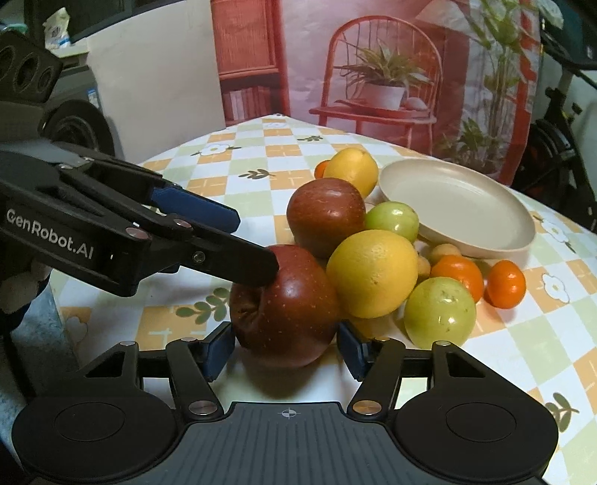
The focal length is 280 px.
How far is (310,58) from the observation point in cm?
68.3

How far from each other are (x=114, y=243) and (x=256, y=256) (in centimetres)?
6.2

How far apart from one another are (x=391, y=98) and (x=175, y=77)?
2.845ft

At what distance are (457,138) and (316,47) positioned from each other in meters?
0.62

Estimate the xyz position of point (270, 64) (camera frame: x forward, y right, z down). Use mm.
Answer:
(694, -46, -596)

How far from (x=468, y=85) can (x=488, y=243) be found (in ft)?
2.92

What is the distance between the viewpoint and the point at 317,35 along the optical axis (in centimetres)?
62.9

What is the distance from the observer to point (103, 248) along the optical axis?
0.07 metres

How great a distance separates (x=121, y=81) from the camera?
2.924 ft

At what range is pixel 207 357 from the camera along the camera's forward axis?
0.312ft

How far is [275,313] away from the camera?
11.5 cm

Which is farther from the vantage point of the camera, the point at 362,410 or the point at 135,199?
the point at 135,199

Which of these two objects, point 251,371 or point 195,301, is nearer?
point 251,371

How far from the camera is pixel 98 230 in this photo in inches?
2.52

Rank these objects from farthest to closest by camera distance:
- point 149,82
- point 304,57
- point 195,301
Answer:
1. point 149,82
2. point 304,57
3. point 195,301

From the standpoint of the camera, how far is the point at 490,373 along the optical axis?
0.06m

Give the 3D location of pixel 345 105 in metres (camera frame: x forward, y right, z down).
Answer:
(0.793, 0.193, -0.505)

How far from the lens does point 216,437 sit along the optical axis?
0.156 feet

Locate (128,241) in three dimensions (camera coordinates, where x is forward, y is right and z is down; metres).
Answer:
(0.069, -0.044, -0.005)

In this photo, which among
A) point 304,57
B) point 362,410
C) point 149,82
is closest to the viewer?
point 362,410

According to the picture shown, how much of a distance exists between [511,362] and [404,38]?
0.94 m

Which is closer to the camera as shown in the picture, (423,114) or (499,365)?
(499,365)

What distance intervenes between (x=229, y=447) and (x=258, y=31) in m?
0.92
